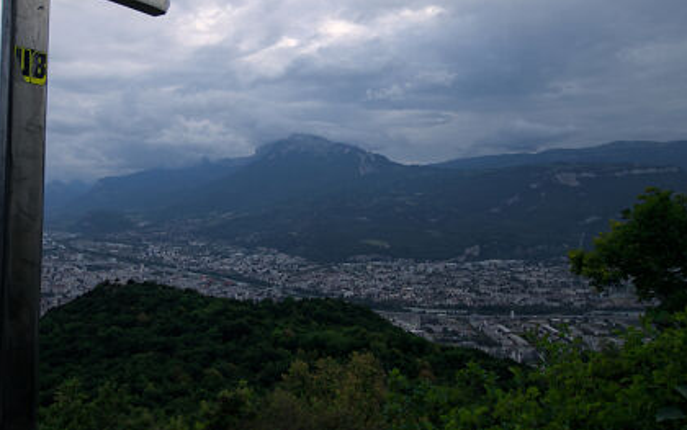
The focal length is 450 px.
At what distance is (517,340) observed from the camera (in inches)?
1073

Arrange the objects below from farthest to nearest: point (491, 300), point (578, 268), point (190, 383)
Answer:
point (491, 300) > point (190, 383) > point (578, 268)

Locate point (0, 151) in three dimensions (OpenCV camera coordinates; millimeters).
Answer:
(-1574, -289, 1895)

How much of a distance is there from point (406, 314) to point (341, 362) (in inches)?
1059

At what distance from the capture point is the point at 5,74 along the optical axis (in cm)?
188

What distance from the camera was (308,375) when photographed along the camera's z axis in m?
8.67

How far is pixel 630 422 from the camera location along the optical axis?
2959 millimetres

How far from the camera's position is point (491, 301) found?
41503 millimetres

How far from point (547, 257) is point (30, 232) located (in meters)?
70.3

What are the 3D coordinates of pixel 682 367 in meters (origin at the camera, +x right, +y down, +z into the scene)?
(2.02, 0.90, 3.07)

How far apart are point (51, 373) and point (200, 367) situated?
380cm

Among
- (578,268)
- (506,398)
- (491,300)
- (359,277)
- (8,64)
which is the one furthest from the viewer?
(359,277)

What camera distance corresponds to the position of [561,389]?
123 inches

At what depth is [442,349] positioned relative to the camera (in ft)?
50.2

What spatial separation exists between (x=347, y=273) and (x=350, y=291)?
10.3 meters

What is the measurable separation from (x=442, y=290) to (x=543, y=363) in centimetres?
4496

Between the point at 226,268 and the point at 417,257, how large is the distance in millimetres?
28485

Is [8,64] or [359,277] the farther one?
[359,277]

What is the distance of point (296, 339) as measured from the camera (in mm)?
14497

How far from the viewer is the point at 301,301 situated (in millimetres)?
21505

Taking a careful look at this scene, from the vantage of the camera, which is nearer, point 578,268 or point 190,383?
point 578,268

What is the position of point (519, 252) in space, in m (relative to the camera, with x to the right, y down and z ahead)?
(25.47, 5.21, 70.70)

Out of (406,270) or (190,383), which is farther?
(406,270)
